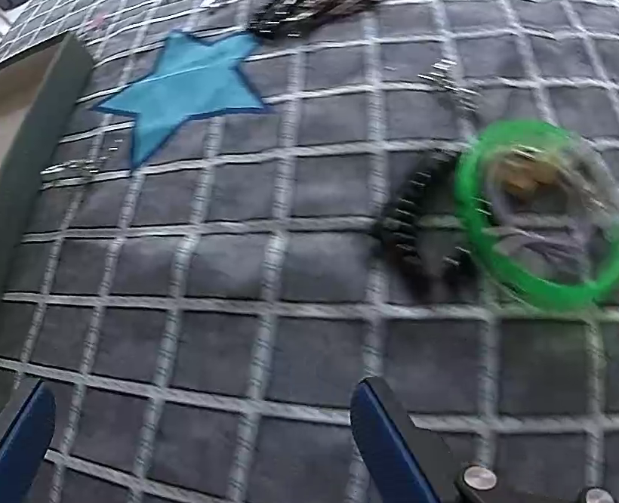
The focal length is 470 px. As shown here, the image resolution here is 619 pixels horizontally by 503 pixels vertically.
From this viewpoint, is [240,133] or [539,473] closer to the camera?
[539,473]

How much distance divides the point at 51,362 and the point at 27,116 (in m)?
0.163

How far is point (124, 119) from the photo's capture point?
0.270 meters

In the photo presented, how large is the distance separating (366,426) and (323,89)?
182 mm

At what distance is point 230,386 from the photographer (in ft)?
0.569

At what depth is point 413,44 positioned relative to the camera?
9.30 inches

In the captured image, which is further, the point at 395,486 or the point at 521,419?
the point at 521,419

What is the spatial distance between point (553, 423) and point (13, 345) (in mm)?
255

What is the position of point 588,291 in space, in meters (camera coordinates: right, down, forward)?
(0.100, 0.013, 0.142)

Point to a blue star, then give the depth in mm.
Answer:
(188, 93), 264 mm

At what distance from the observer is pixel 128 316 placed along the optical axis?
7.84 inches

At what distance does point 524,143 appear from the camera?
0.175 meters

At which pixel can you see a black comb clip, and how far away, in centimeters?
(398, 222), 18.1 centimeters

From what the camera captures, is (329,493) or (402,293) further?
(402,293)

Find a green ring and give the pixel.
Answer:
(546, 217)

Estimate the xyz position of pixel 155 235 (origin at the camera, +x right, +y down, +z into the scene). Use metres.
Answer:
(-0.075, -0.008, 0.219)

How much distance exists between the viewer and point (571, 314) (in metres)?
0.154

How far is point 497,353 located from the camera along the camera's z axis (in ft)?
0.511

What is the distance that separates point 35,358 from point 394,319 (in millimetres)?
174

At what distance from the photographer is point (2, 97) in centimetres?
33.3
